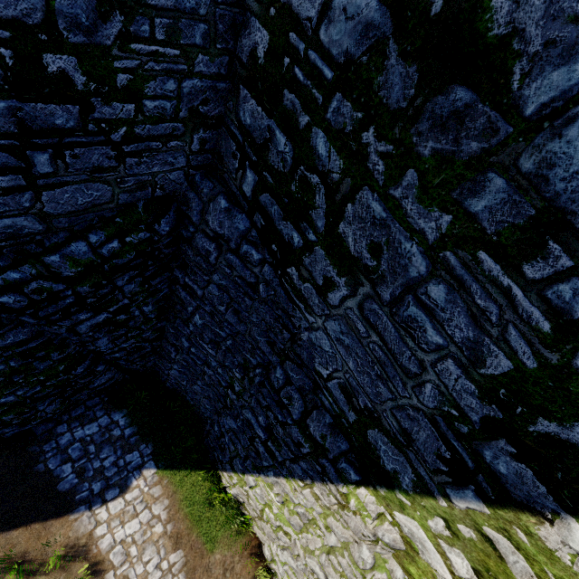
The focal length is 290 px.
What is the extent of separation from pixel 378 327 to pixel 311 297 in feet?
3.75

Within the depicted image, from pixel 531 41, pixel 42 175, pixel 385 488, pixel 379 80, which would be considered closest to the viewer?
pixel 531 41

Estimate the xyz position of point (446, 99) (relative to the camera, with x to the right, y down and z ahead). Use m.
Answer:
(1.17, -1.41, 2.15)

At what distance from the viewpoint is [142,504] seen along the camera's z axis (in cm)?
780

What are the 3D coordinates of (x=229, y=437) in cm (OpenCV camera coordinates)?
(-160, 395, 772)

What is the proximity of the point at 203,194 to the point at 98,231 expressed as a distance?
5.83 ft

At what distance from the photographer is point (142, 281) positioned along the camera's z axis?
19.3 feet

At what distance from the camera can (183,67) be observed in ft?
11.4

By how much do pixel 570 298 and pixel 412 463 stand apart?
9.63 ft

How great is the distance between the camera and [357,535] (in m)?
5.31

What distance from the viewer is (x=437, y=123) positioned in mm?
2248

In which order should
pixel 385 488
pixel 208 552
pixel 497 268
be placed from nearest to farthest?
pixel 497 268, pixel 385 488, pixel 208 552

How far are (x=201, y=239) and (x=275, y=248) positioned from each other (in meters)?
1.61

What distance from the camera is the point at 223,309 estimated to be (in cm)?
597

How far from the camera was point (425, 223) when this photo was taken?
2.60 meters

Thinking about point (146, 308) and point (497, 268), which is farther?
point (146, 308)

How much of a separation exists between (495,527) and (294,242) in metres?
4.07

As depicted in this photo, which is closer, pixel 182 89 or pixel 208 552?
pixel 182 89

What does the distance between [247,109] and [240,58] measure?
1.83 ft

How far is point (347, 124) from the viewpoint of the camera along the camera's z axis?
2.83 meters

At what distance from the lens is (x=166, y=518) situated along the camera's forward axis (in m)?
7.86

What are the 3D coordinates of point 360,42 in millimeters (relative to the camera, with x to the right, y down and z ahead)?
(607, -2107, 2475)
